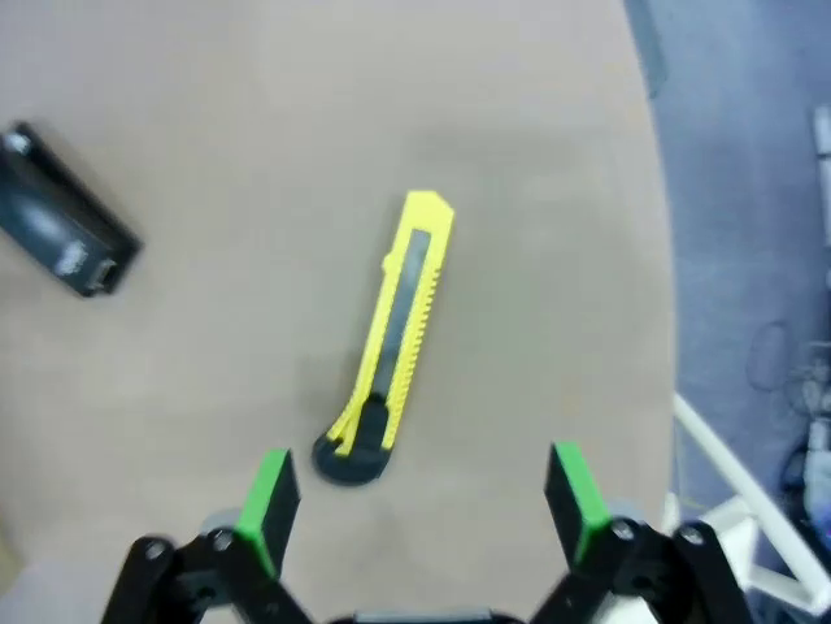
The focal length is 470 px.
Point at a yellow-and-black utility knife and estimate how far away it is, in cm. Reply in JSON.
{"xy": [391, 343], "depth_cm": 21.8}
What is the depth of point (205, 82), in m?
0.189
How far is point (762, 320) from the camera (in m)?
1.274
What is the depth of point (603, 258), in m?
0.225
